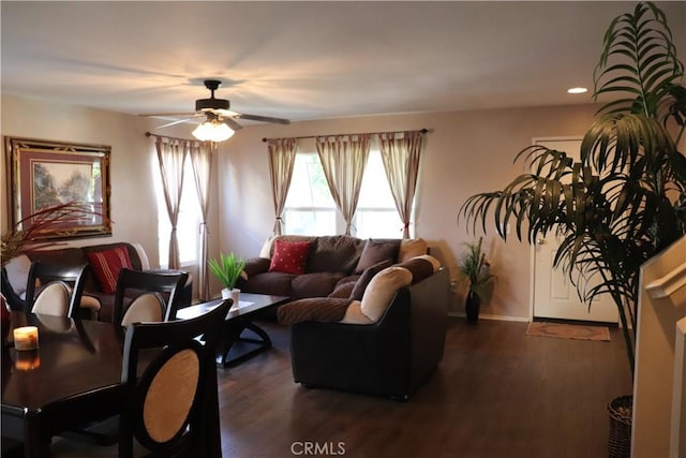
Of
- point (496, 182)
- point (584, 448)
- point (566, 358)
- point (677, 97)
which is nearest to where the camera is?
point (677, 97)

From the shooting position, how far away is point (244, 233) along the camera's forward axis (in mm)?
7305

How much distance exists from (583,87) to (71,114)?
497 centimetres

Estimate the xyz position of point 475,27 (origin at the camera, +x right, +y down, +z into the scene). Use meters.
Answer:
(0.74, -1.12, 2.92)

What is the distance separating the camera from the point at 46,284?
307cm

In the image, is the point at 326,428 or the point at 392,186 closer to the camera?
the point at 326,428

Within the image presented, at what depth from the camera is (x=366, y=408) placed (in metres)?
3.46

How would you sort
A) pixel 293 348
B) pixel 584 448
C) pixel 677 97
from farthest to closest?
pixel 293 348
pixel 584 448
pixel 677 97

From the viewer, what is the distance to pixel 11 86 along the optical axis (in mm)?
4445

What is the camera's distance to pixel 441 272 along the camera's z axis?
13.7ft

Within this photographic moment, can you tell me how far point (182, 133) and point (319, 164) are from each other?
5.96ft

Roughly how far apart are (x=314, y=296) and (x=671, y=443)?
386 cm

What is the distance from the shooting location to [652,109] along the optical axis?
233cm

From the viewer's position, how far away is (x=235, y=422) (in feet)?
10.7

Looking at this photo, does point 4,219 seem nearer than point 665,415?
No

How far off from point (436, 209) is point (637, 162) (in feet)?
13.0

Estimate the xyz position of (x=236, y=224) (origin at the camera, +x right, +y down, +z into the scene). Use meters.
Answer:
(-1.50, -0.06, 7.35)

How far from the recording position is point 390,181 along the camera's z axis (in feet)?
20.7

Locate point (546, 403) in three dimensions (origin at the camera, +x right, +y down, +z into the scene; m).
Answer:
(1.37, 1.18, 3.54)

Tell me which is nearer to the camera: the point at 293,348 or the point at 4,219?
the point at 293,348

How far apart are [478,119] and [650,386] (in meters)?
4.17

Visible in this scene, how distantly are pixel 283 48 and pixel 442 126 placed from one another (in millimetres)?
3175

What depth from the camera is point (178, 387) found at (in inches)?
71.6
